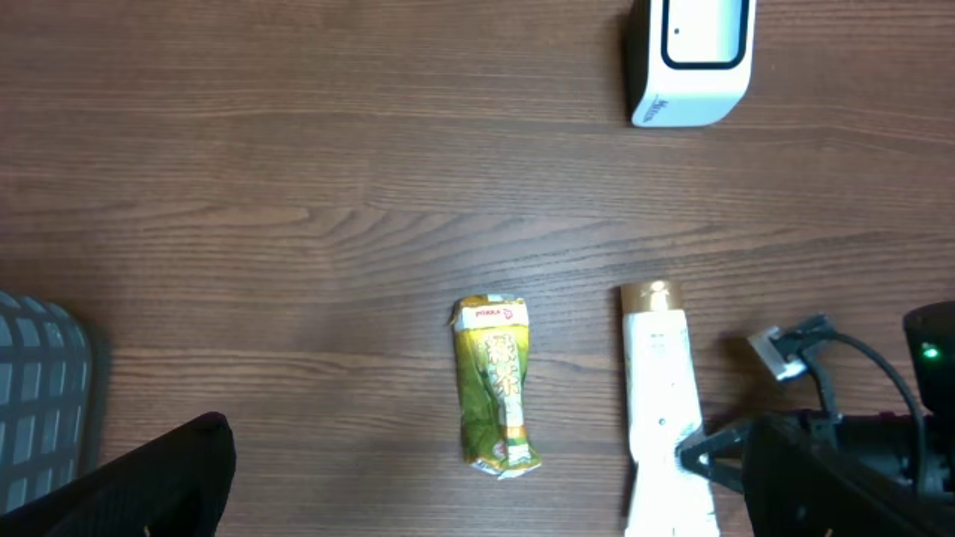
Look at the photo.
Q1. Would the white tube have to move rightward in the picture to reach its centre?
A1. No.

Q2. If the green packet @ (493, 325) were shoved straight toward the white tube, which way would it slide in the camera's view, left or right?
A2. Right.

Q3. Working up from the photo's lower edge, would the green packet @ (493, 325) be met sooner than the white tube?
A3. No.

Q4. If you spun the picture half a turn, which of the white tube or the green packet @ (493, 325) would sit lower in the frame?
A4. The green packet.

